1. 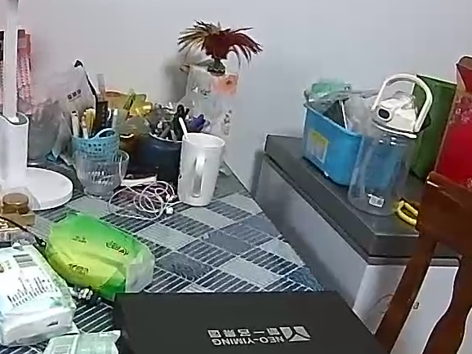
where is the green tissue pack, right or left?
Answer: left
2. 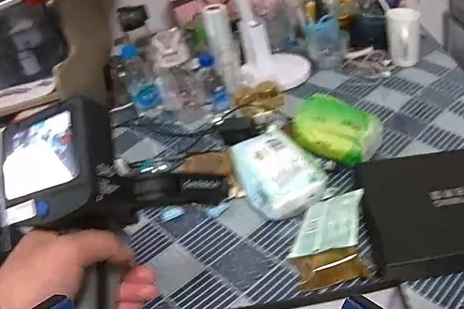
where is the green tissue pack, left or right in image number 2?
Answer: right
